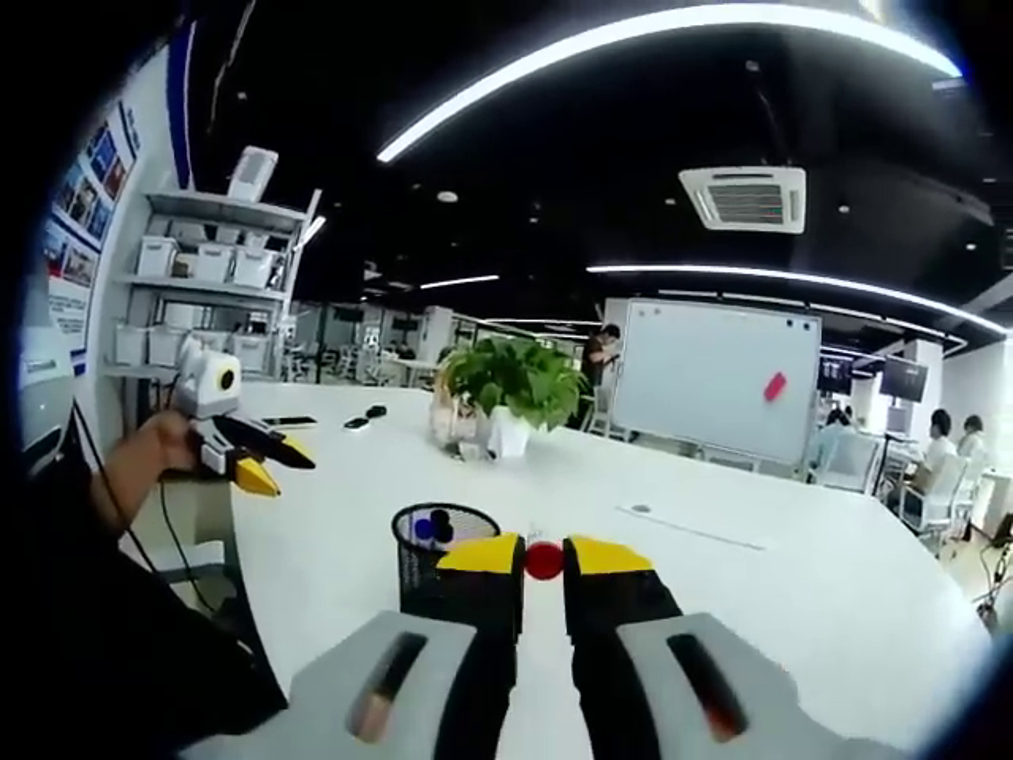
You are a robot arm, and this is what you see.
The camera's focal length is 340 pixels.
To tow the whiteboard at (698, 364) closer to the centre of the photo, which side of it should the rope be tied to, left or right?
Left.
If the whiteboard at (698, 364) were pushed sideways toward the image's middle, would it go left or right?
Left.
